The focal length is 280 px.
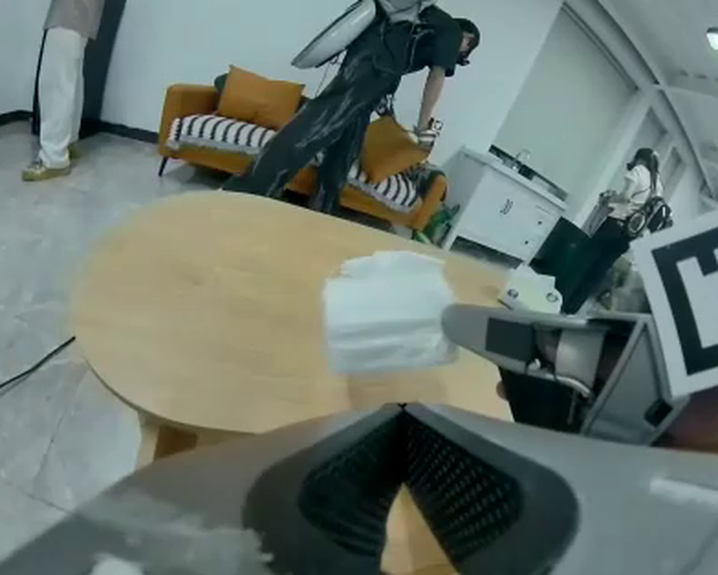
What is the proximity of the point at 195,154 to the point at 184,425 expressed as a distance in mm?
1551

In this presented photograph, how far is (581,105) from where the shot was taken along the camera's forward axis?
184.7cm

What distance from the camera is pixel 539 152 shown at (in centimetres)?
215.6

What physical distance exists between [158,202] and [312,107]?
814 millimetres

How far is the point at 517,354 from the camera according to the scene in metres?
0.14

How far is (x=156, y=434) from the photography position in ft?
0.69

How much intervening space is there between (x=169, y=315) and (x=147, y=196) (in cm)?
136.6

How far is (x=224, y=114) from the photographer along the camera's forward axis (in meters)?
1.51

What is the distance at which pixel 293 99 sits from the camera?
1.59m

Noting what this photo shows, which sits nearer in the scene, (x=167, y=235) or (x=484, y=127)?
(x=167, y=235)

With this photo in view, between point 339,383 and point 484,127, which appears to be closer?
point 339,383

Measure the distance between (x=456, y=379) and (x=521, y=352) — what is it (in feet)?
0.75

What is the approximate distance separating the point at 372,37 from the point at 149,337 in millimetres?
1303

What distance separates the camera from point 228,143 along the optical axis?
4.226 ft

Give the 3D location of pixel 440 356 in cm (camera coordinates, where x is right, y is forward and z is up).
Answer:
(5.9, 19.8, -5.2)

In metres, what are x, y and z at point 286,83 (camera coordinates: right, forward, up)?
(-0.509, 1.535, 1.320)

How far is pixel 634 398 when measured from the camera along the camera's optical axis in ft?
0.24

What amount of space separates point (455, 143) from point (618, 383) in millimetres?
2354

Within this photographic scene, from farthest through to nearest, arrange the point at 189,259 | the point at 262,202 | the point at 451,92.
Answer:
1. the point at 451,92
2. the point at 262,202
3. the point at 189,259

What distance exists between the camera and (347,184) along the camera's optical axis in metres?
1.48

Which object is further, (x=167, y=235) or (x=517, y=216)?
(x=517, y=216)

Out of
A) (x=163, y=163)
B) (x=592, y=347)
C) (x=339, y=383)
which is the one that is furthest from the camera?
(x=163, y=163)

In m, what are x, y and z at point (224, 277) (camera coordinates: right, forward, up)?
(-0.174, 0.346, 0.011)
